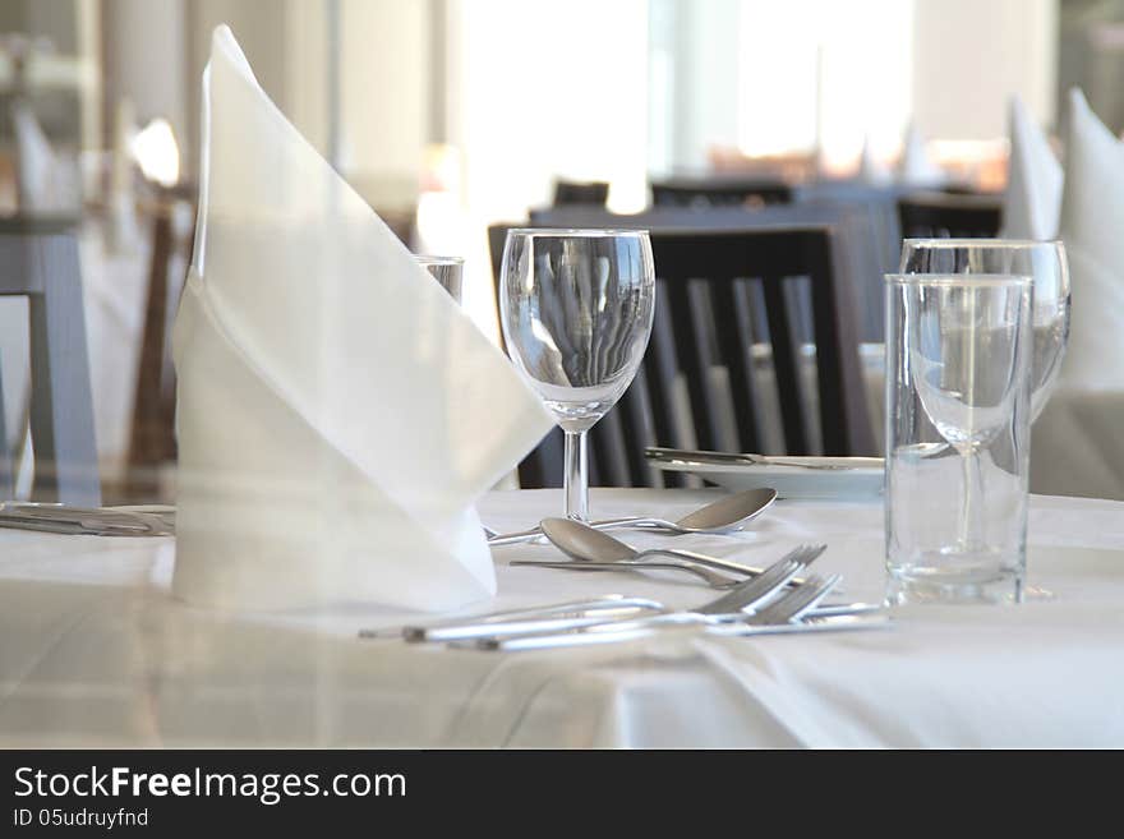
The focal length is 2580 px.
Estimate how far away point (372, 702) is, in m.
1.058
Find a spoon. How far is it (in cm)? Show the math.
Position in the image: (692, 521)
Endpoints: (488, 542), (774, 498)
Span in the image = sqrt((774 - 488)**2 + (542 - 498)**2) = 289 px
Real span ~ 15.1 cm
Depth = focal length * real span / span in the image = 2580 * 15.1 / 289 = 134.8 cm
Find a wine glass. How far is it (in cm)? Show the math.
Position in the image: (576, 326)
Endpoints: (576, 231), (581, 520)
Span in the image = sqrt((581 - 576)**2 + (520 - 231)**2) = 289 px
Real span ~ 14.1 cm
Depth = focal length * real span / span in the image = 2580 * 14.1 / 289 = 125.9 cm
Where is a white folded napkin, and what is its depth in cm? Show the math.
Position in the image: (326, 385)
Endpoints: (224, 27), (387, 599)
Span in the image = sqrt((387 - 224)**2 + (599 - 27)**2) = 595 px
Real span ~ 26.1 cm
Depth = focal length * real span / span in the image = 2580 * 26.1 / 595 = 113.2 cm
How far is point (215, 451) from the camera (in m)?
1.145
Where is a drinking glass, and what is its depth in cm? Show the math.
Position in the image: (956, 436)
Endpoints: (953, 599), (958, 275)
Span in the image = sqrt((958 - 953)**2 + (599 - 275)**2) = 324 px
Real span ~ 14.4 cm
Depth = focal length * real span / span in the image = 2580 * 14.4 / 324 = 114.7 cm
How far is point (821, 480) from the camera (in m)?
1.452
